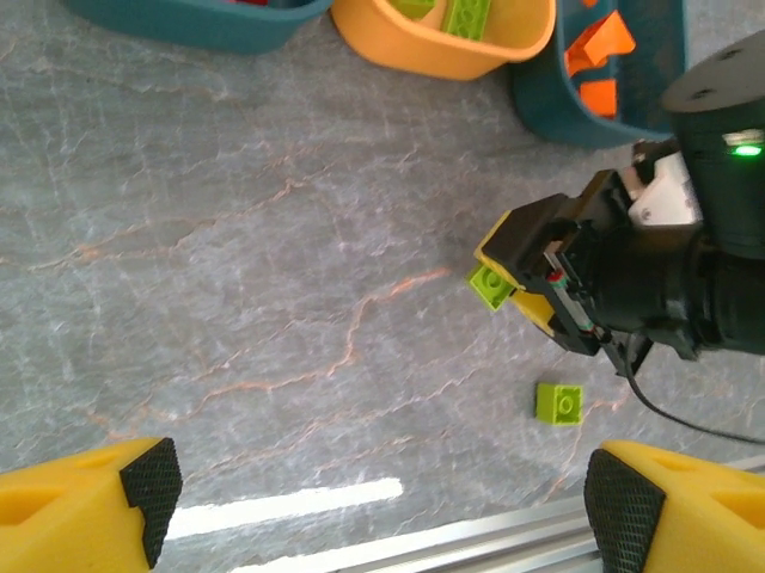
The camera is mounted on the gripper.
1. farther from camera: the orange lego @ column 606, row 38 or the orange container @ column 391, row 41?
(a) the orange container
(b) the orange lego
b
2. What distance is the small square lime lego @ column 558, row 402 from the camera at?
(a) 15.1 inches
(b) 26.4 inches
a
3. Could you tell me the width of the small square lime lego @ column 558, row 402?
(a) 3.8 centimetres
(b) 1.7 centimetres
a
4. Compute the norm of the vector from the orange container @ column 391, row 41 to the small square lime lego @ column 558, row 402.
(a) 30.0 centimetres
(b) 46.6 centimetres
a
